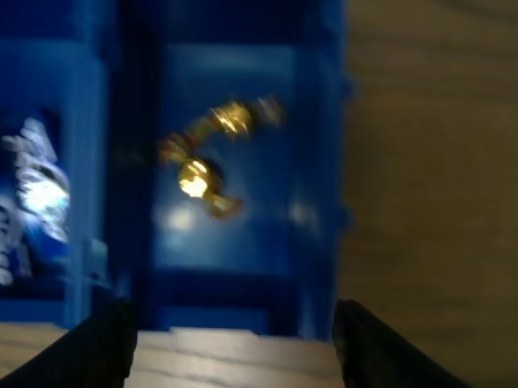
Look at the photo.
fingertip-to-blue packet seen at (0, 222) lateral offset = 5 in left
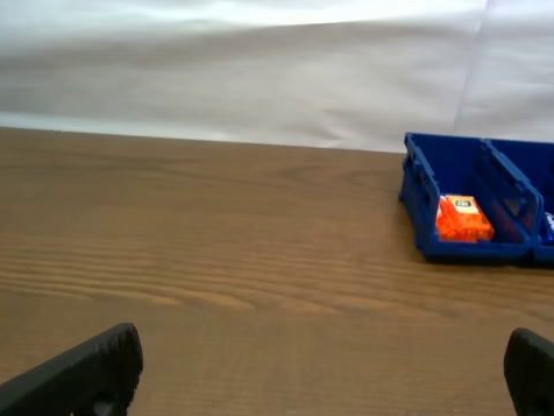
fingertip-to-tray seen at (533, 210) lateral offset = 7 in right
